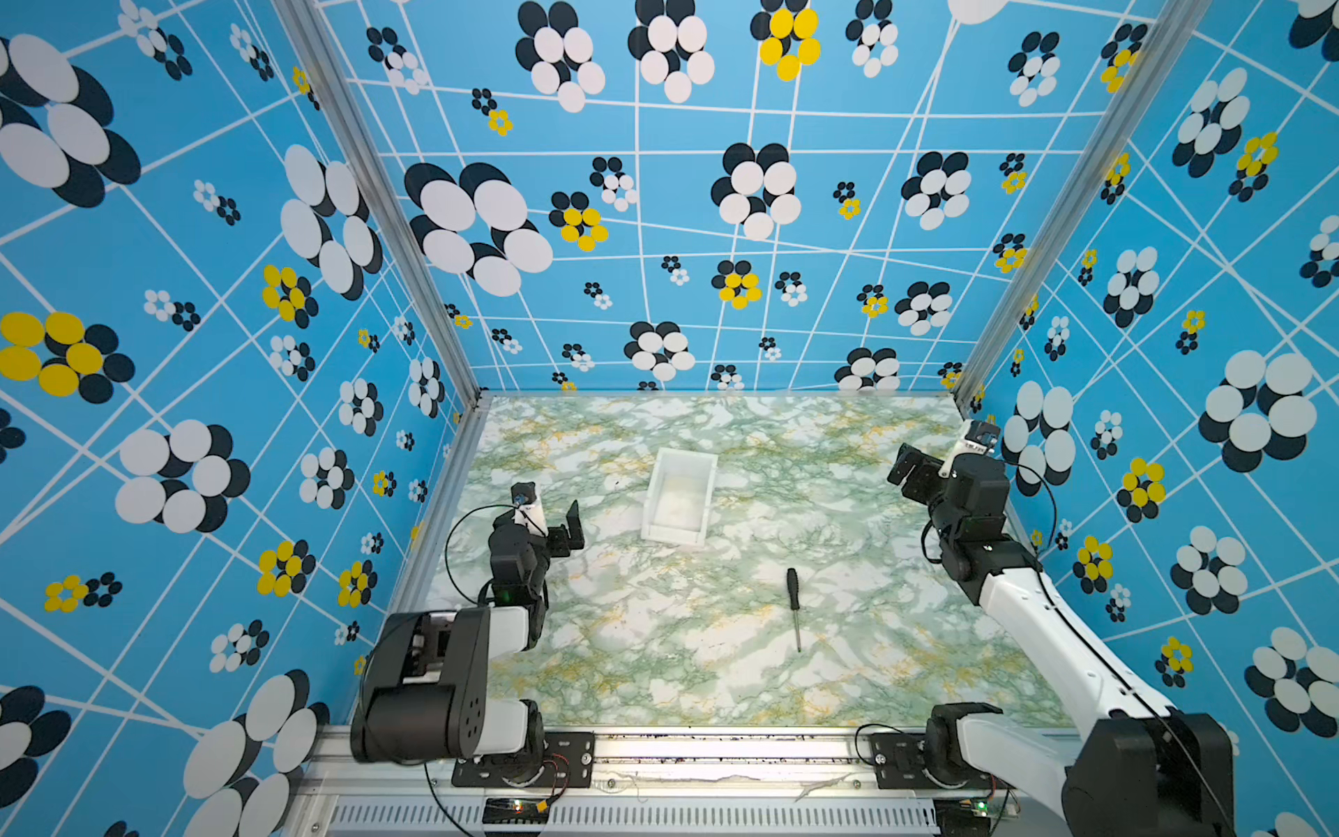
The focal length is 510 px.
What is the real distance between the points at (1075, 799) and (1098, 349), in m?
0.718
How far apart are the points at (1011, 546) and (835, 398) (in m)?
0.655
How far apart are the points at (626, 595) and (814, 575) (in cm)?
34.2
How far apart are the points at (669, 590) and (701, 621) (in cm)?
7.9
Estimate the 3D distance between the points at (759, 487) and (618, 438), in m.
0.334
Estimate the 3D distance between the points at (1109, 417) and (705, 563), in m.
0.719
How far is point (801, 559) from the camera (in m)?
0.955
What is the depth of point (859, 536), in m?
0.985
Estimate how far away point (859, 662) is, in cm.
84.3
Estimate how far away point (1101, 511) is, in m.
0.861
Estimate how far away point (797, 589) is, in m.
0.908
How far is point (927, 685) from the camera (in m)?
0.816
